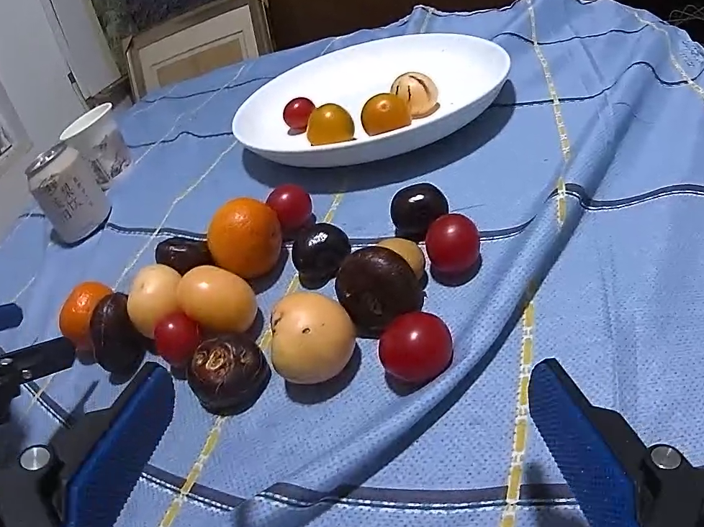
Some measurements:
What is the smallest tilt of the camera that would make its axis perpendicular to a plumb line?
41 deg
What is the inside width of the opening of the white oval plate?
0.241 m
